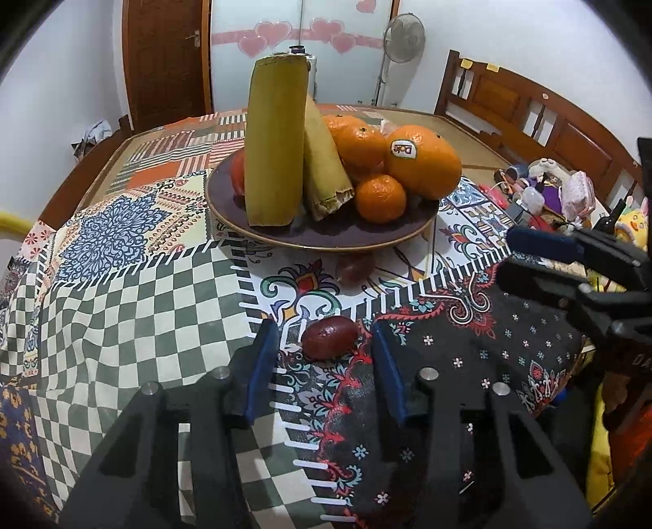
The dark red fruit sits 11 centimeters from the camera.
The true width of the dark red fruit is 3 centimeters.
